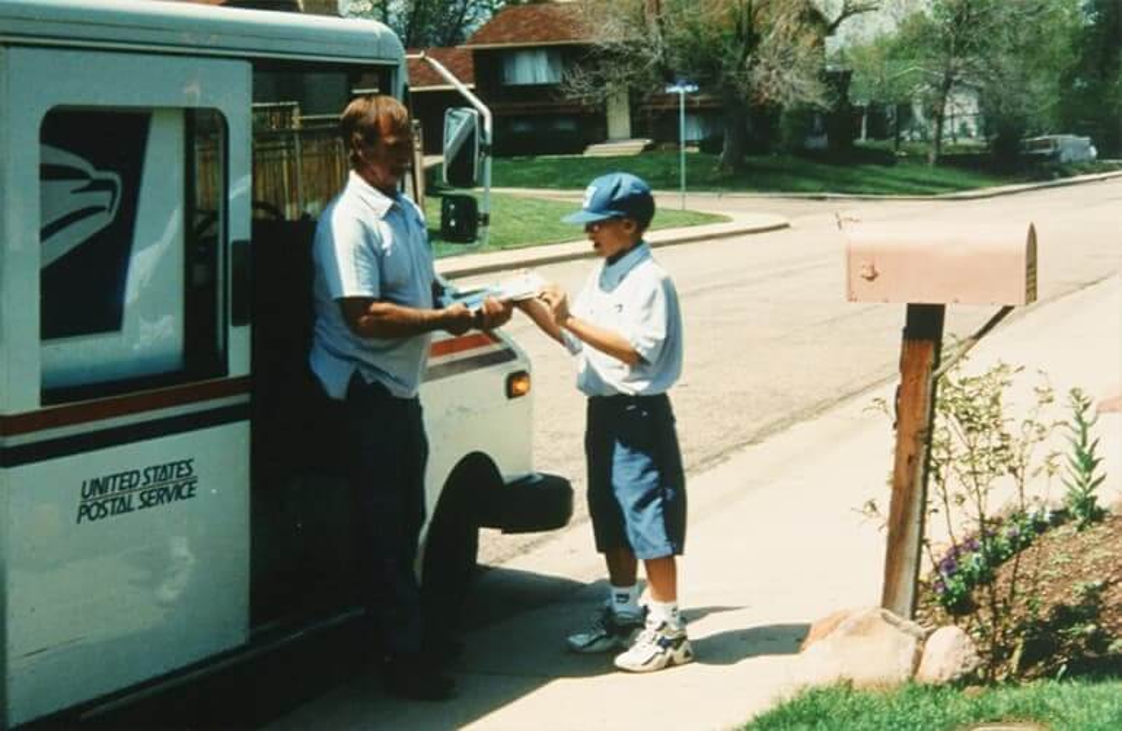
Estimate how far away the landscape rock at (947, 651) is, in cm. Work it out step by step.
Opposite edges: (920, 658), (980, 658)
True size ≈ 19.7 cm
Size in pixels = 980 - 920 = 60 px
Focal length ≈ 1730 px
Distance from the camera = focal length * true size / size in pixels = 1730 * 19.7 / 60 = 568.0 cm
